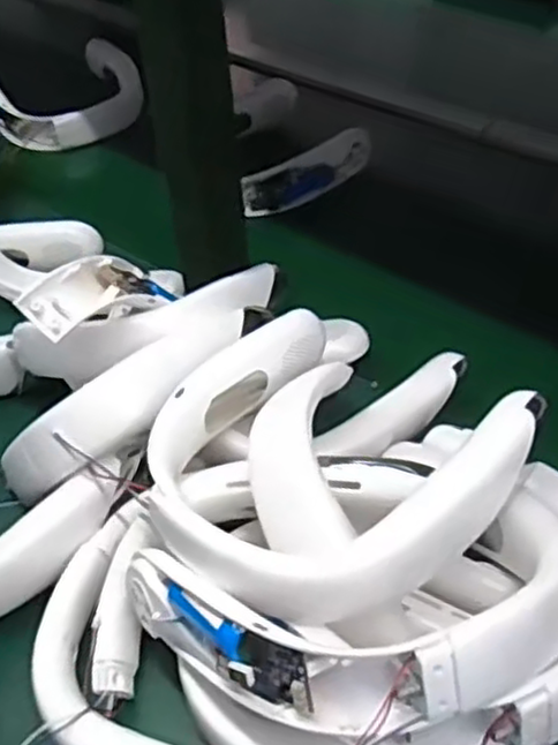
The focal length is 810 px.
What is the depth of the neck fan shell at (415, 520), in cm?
46.5
